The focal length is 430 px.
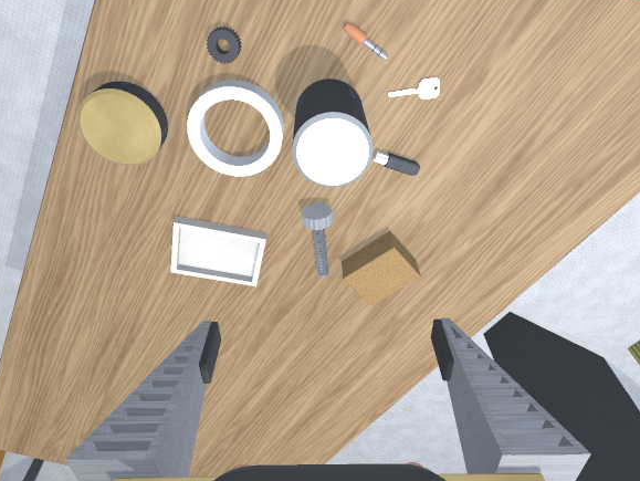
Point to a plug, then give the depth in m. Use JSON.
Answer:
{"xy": [363, 40], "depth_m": 0.427}

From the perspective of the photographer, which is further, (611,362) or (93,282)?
(611,362)

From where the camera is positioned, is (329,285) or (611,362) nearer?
(329,285)

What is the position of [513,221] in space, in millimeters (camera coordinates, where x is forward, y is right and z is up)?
(571, 256, 25)

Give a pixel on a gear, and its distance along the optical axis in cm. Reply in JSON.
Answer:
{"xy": [216, 48], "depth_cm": 42.7}

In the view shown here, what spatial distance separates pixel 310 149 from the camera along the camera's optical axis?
1.278ft

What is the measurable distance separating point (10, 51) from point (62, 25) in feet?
0.48

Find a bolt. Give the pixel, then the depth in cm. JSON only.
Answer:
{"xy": [317, 222], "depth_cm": 52.4}

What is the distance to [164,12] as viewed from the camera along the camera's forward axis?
42.1 cm

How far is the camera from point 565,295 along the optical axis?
58.44 inches

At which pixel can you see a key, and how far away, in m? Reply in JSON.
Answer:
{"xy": [422, 90], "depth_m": 0.464}

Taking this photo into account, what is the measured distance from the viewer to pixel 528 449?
0.312ft

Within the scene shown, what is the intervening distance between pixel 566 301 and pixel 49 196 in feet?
5.09

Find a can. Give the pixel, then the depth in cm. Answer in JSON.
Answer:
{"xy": [331, 134], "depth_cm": 38.1}

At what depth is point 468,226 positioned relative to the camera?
0.57 meters

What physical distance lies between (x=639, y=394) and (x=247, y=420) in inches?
71.33

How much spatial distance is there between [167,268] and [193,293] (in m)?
0.06

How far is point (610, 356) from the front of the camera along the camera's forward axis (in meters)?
1.68

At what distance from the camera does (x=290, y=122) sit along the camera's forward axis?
0.49 m

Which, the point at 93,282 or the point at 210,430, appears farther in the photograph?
the point at 210,430

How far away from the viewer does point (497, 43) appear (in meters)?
0.44

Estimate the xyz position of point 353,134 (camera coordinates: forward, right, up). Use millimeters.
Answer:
(381, 29, 94)
